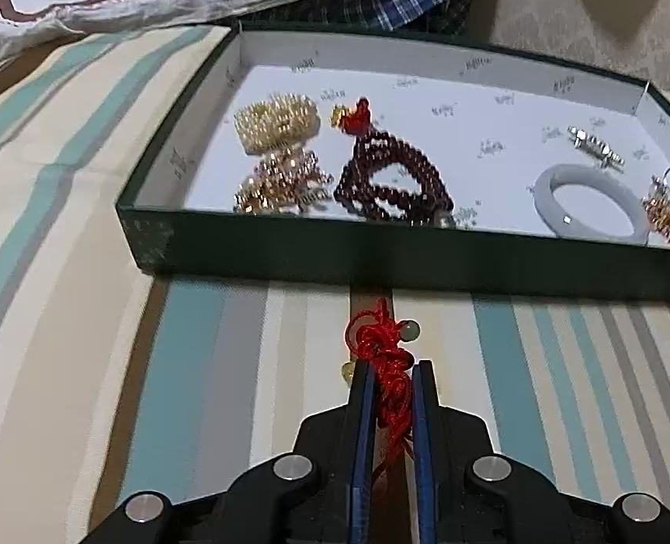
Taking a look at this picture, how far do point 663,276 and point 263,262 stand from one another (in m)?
0.177

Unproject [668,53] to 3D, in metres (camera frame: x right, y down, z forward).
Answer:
(0.627, -0.421, 0.681)

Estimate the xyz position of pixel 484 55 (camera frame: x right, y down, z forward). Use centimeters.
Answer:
(10.8, -16.1, 31.7)

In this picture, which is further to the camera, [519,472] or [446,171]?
[446,171]

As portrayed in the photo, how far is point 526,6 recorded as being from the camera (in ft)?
2.806

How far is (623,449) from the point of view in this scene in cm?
14.7

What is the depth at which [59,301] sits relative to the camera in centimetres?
18.1

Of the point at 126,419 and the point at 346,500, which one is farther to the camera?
the point at 126,419

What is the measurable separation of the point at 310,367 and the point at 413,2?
787 millimetres

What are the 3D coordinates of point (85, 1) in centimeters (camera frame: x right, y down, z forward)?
(-32.0, -32.6, 46.4)

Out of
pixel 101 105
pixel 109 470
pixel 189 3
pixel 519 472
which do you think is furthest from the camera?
pixel 189 3

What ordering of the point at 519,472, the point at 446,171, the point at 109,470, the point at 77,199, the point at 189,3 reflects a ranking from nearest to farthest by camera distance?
the point at 519,472 < the point at 109,470 < the point at 77,199 < the point at 446,171 < the point at 189,3

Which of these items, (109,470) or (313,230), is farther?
(313,230)

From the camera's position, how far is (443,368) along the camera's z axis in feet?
0.563

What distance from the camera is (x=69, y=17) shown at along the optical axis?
0.443 metres

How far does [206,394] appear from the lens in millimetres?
159

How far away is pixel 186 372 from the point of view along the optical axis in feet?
0.541

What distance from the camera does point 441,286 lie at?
19.3 cm

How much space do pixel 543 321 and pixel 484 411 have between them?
0.176ft

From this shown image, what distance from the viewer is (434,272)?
185 millimetres

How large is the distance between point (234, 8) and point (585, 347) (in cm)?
62.2

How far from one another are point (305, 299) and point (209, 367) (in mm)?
48

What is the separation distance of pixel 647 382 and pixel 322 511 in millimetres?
164
